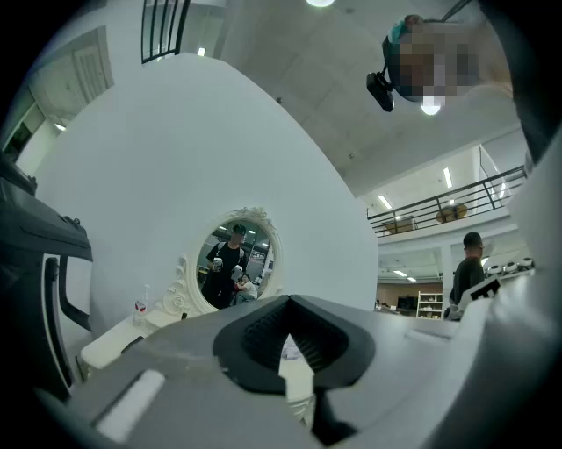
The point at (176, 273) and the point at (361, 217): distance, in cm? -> 184.7 centimeters
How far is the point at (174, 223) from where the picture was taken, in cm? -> 57.9 centimeters
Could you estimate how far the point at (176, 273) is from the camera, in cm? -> 52.9 centimeters
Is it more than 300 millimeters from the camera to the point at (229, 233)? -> yes
